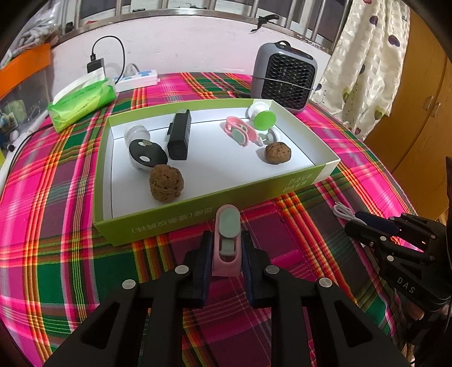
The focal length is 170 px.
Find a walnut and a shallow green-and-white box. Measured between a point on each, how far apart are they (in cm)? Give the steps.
Walnut: pixel (166, 183), depth ≈ 12.2 cm
Shallow green-and-white box: pixel (181, 223), depth ≈ 12.0 cm
Gap across the image ≈ 3.1 cm
Depth gap = 12.2 - 12.0 = 0.2 cm
Straight-line distance = √(gap across the image² + depth gap²) = √(3.1² + 0.2²) = 3.1 cm
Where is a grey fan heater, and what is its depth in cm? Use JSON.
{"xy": [283, 76], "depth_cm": 24.0}
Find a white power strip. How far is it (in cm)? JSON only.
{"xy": [138, 81], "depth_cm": 29.8}
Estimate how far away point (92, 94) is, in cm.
20.6
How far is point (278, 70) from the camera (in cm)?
23.2
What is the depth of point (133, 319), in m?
0.047
